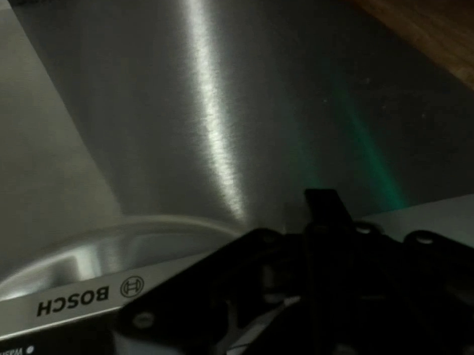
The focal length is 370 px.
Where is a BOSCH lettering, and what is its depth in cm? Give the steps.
Position in the image: (56, 305)
Endpoints: (37, 310), (108, 292)
Apparent size = sqrt((108 - 37)^2 + (310 - 292)^2) = 73 px
Physical size: about 3.3 cm
Depth = focal length * physical size / apparent size = 370 * 3.3 / 73 = 16.7 cm
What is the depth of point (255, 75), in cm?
36.5
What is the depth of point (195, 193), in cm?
24.8
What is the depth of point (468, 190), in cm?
22.6
